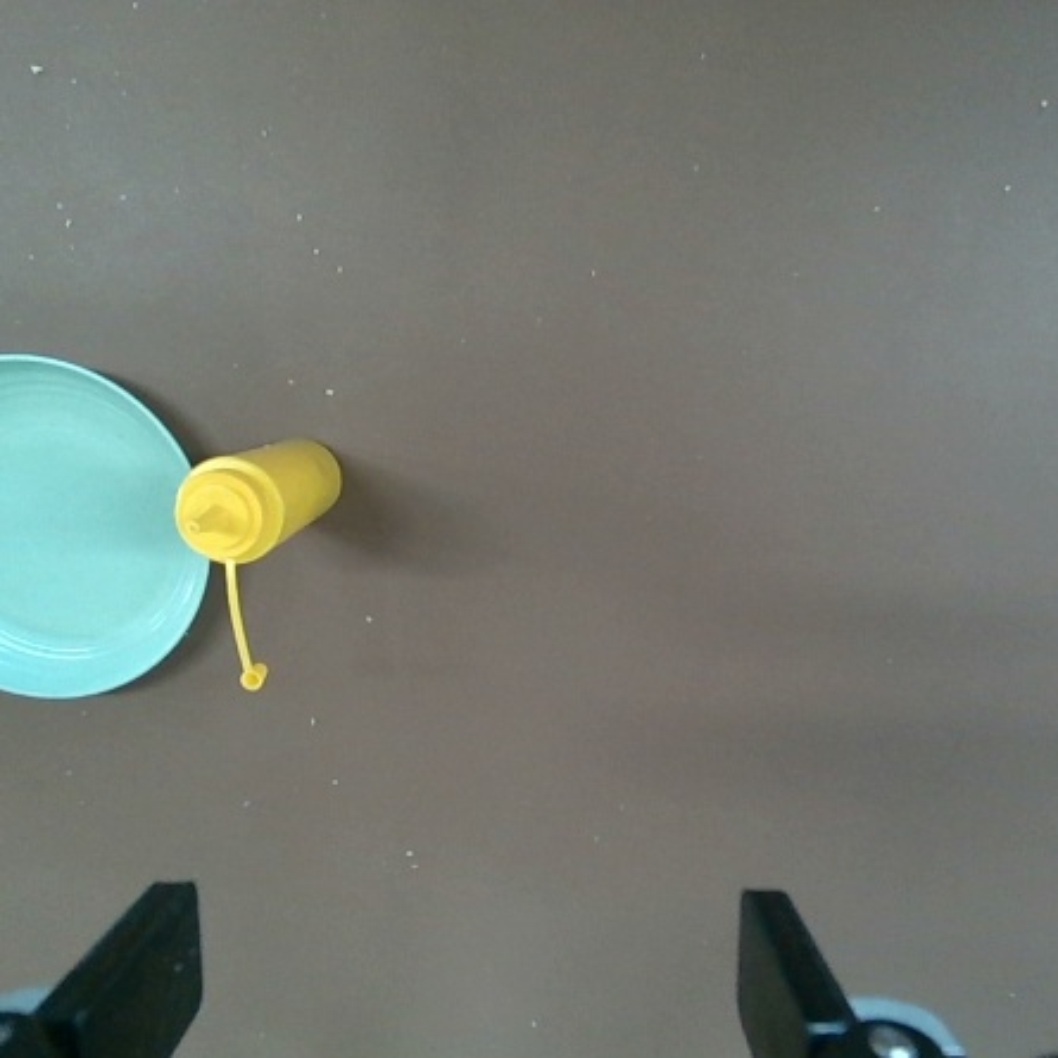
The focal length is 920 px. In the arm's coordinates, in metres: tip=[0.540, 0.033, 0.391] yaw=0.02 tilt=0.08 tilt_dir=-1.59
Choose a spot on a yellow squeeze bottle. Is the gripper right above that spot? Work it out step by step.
Yellow squeeze bottle: pixel (243, 500)
Going straight down, the gripper lands at: (516, 547)
Gap right in the image ~ -0.114 m
Gap up in the image ~ 0.045 m
Image right, in the arm's axes = (cos(yaw), sin(yaw)) = (cos(0.02), sin(0.02)) = (1.000, 0.020)
Image up, in the arm's axes = (-sin(yaw), cos(yaw)) = (-0.020, 1.000)
Move = gap right * image right + gap up * image up = -0.114 * (1.000, 0.020) + 0.045 * (-0.020, 1.000) = (-0.115, 0.043) m
Target = tip + move = (0.540, 0.033) + (-0.115, 0.043) = (0.425, 0.076) m
Distance to move = sqrt((-0.115)**2 + 0.043**2) = 0.123 m
Lined up (within 0.02 m)? 0.123 >= 0.02, so no
